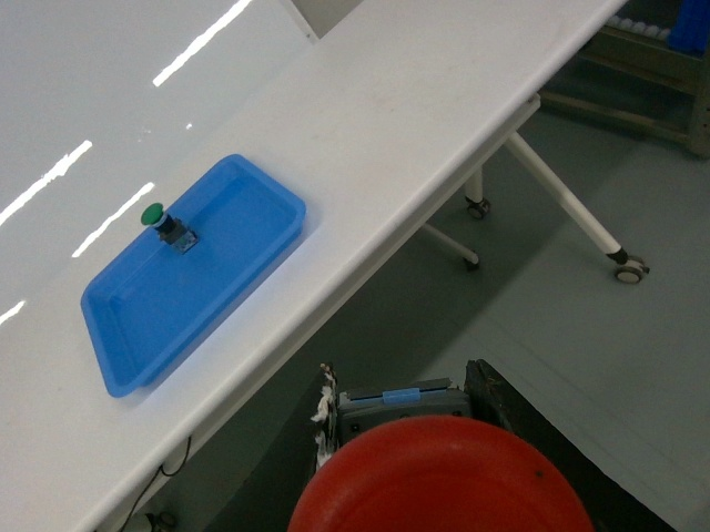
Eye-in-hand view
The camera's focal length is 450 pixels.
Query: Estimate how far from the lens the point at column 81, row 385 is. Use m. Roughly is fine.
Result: 0.61 meters
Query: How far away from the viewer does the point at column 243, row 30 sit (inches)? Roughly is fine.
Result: 30 inches
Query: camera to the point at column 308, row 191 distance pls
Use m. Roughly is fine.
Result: 0.61 meters
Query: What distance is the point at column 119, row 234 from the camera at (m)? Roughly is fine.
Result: 0.77 meters
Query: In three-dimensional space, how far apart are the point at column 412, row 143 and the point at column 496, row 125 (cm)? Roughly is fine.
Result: 10 centimeters
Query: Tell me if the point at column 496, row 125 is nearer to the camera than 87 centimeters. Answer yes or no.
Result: yes
